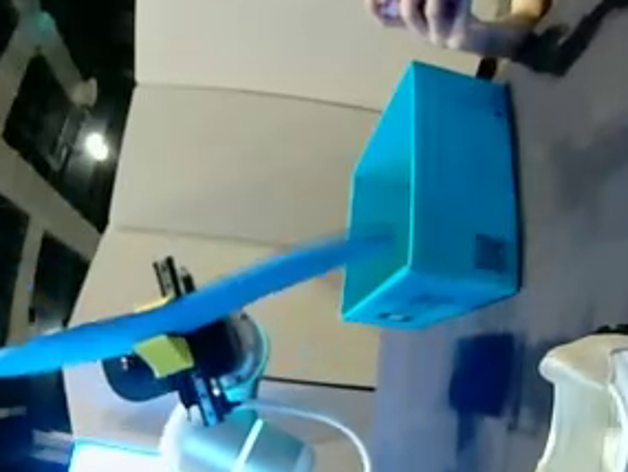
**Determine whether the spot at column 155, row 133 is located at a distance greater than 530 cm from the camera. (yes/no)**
no

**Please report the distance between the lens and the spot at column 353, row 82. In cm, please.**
Around 235.9 cm.

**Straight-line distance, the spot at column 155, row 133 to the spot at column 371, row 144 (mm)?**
Estimated: 1817 mm.

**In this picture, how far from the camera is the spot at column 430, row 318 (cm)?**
It's about 71.1 cm away.

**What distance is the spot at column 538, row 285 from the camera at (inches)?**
Approximately 18.3 in.

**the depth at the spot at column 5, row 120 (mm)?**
Maybe 3979 mm.

